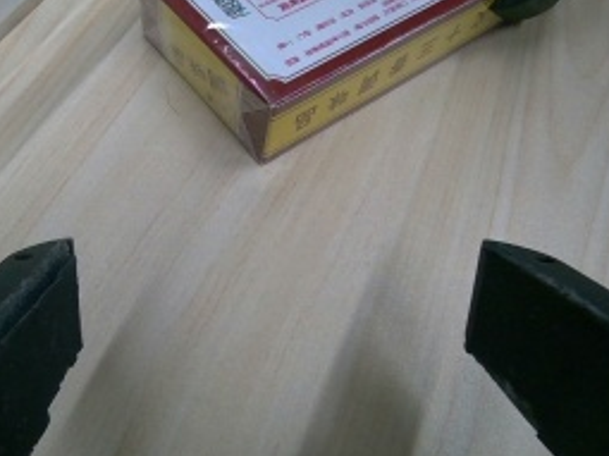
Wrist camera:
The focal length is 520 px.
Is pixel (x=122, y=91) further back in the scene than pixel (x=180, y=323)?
Yep.

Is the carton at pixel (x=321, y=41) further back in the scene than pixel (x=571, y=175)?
Nope.

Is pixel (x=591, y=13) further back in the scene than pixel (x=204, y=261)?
Yep.

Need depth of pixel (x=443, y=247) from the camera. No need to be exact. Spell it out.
Fourteen centimetres.

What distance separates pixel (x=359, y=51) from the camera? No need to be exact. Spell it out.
Thirteen centimetres.

